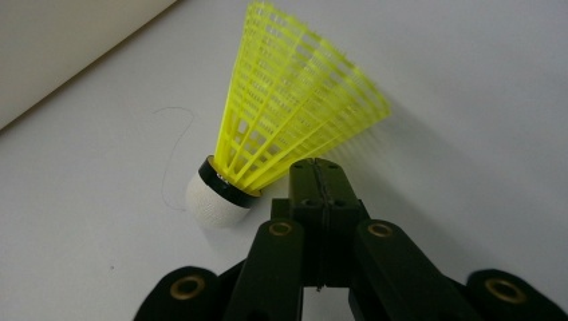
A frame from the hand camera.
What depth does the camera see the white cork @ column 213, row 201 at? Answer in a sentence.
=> The camera is separated from the white cork @ column 213, row 201 by 9.9 cm.
